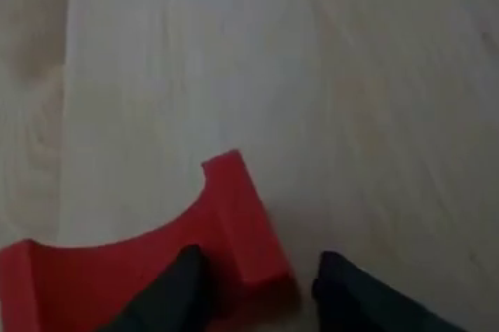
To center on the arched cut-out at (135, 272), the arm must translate left.
